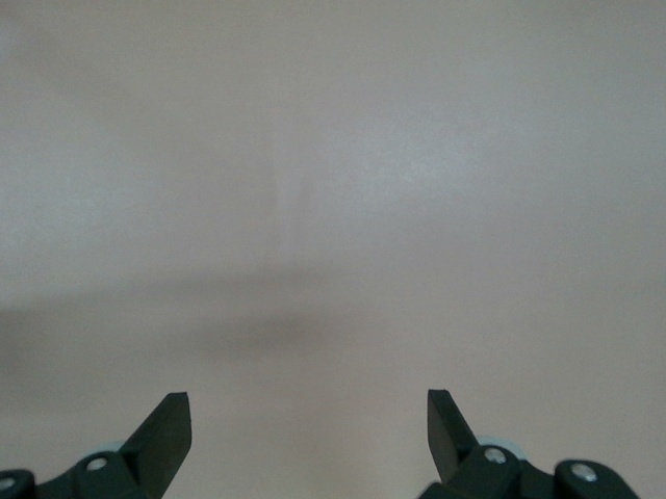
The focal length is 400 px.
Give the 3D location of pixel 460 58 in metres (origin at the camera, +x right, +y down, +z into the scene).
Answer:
(0.182, -0.281, 0.583)

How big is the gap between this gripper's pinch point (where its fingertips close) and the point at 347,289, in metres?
0.47

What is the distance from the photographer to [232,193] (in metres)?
0.62

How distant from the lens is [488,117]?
592 millimetres

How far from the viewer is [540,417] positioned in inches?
25.22

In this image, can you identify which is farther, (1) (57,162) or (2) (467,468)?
(1) (57,162)

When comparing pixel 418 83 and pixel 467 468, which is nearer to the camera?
pixel 467 468

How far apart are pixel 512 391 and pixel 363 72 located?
0.55 meters

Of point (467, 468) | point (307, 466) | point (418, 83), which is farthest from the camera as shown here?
point (307, 466)

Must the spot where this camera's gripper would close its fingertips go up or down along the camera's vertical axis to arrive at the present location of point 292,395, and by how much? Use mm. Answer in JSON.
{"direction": "down", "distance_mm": 174}

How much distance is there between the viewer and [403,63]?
1.925 ft

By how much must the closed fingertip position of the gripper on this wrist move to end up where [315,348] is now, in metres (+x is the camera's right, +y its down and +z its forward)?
(-0.021, 0.096, 0.477)

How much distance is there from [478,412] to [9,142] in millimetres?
850

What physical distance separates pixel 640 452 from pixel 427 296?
430 millimetres

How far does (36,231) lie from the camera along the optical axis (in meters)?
0.63

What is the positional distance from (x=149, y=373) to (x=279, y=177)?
384 millimetres

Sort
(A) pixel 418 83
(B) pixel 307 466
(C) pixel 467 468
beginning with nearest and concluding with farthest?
(C) pixel 467 468 < (A) pixel 418 83 < (B) pixel 307 466

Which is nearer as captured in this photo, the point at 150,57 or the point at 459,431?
the point at 459,431

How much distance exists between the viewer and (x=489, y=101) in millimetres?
589

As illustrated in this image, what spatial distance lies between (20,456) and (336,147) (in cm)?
73.8

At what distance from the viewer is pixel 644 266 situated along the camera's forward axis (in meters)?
0.61

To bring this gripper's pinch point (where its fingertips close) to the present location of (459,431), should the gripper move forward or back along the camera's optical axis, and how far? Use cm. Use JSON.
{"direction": "back", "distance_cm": 4.7}

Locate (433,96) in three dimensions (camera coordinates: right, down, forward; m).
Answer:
(0.144, -0.229, 0.591)

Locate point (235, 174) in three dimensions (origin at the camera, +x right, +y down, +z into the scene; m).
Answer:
(-0.152, -0.117, 0.613)

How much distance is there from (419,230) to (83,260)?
0.53 m

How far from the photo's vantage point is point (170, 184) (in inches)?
24.34

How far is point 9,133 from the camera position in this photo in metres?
0.62
